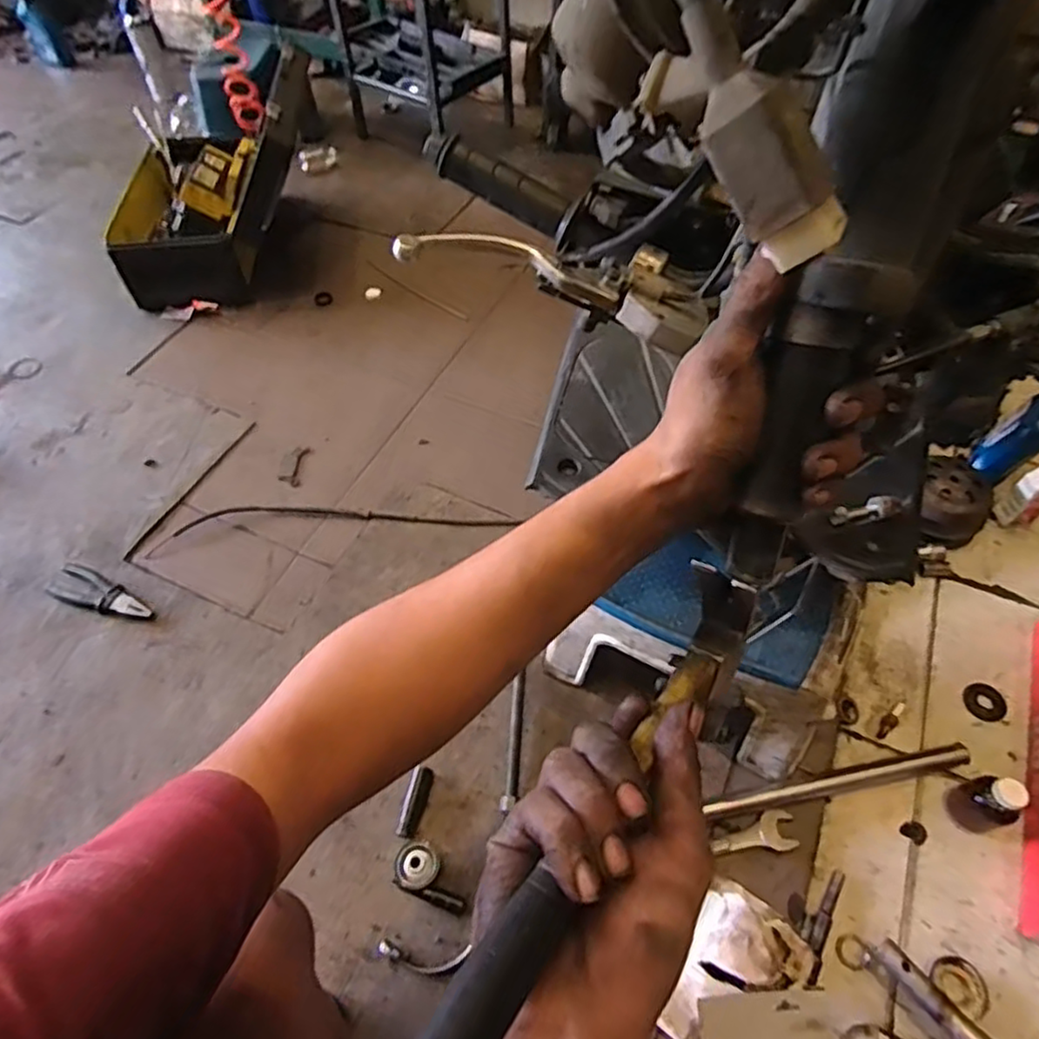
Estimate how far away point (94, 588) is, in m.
0.952
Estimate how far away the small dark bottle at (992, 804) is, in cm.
76.1
